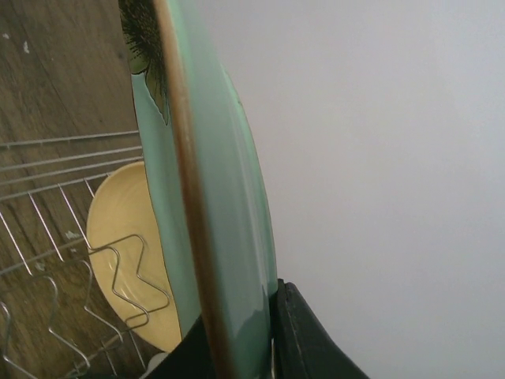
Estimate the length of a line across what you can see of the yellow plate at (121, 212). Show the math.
Actual span: about 18.2 cm
Edges: (109, 176), (145, 339)
Span in the image = sqrt((145 - 109)^2 + (339 - 176)^2) = 167 px
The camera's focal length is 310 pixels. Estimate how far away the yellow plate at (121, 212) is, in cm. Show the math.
Distance from the camera = focal length * actual span / span in the image = 310 * 18.2 / 167 = 33.8 cm
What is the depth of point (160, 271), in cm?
31.4
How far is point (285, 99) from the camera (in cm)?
48.3
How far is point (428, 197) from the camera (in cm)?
42.8
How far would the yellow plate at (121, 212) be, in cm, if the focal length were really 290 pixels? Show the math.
Distance from the camera = focal length * actual span / span in the image = 290 * 18.2 / 167 = 31.6 cm
